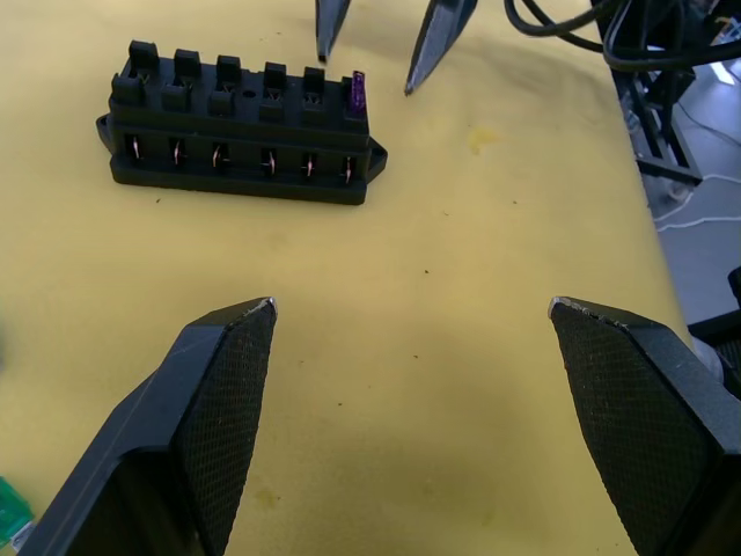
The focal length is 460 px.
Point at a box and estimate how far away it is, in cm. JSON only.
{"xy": [239, 140], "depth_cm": 15.6}
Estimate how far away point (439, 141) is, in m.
0.199
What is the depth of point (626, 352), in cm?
7.3
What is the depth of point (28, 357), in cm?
11.7
